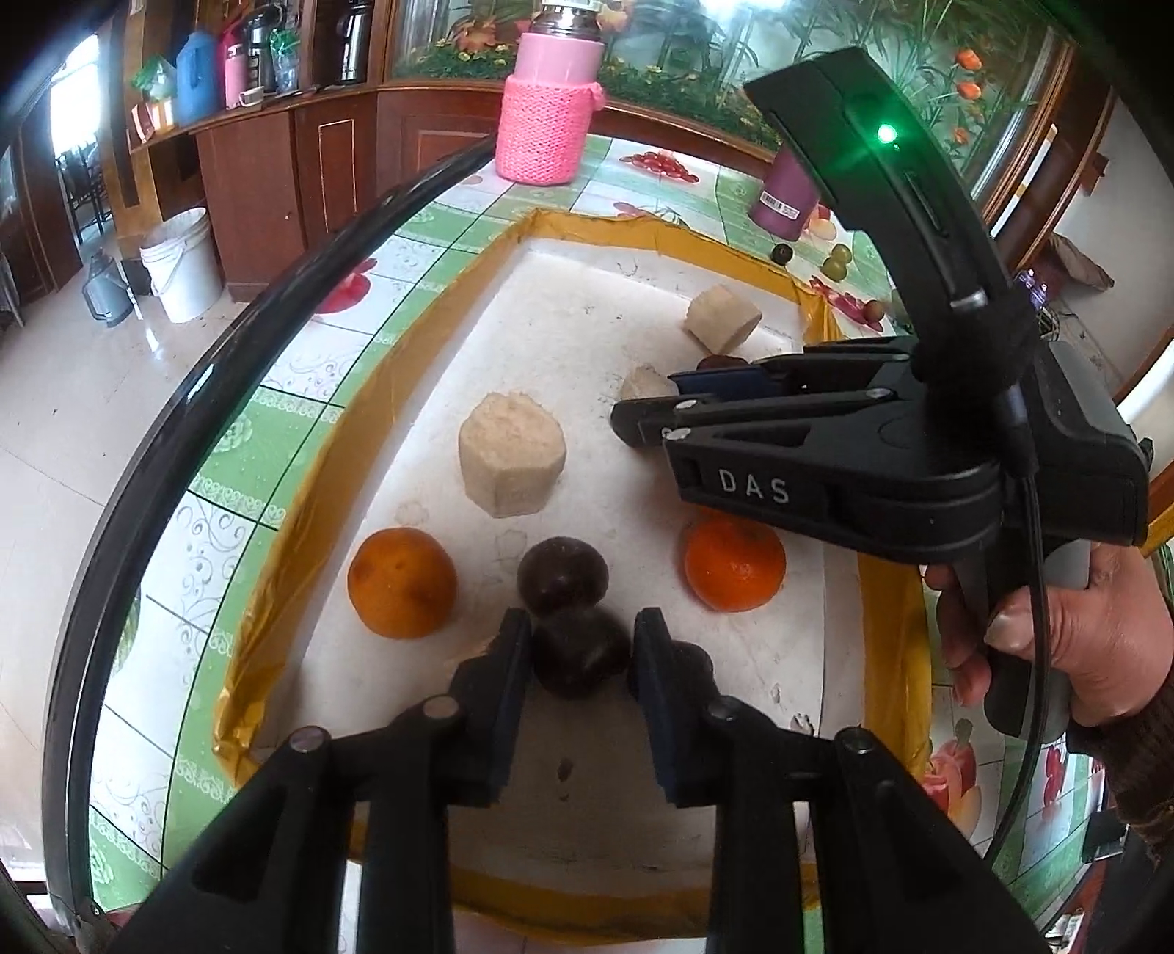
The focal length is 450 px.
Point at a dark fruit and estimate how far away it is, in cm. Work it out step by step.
Pixel: (560, 571)
Opposite edges: (517, 584), (605, 563)
Span in pixels = sqrt((605 - 517)^2 + (584 - 563)^2) = 90 px
True span: about 2.7 cm
Distance from the camera = focal length * true span / span in pixels = 450 * 2.7 / 90 = 13.5 cm
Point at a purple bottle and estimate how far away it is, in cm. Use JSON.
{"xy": [789, 197], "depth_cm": 34.6}
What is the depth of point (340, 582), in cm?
12.9
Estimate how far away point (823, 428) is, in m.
0.089
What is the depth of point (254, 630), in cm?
8.5
